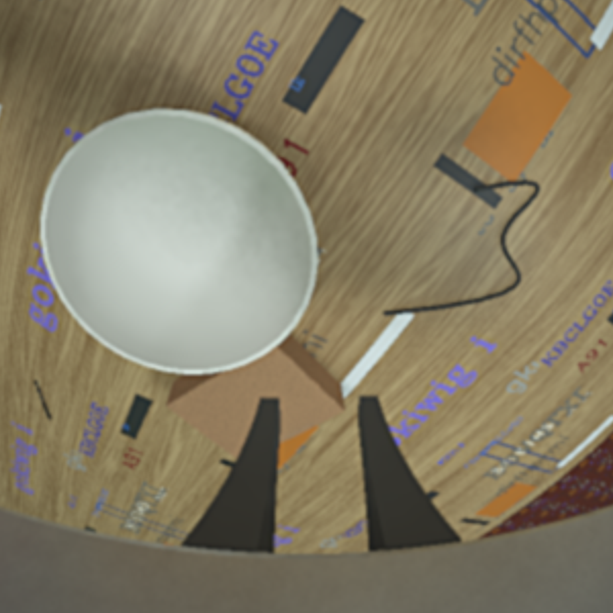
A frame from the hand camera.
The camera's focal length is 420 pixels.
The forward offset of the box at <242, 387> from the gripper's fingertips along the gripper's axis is sixteen centimetres.
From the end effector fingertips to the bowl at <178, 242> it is twenty-one centimetres.
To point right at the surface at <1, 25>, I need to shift twenty-two centimetres left and fourteen centimetres up.
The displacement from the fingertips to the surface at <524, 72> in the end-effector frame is fourteen centimetres right, ten centimetres up and nineteen centimetres forward.
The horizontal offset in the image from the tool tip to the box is six centimetres left.
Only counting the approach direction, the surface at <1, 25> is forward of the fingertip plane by seventeen centimetres.
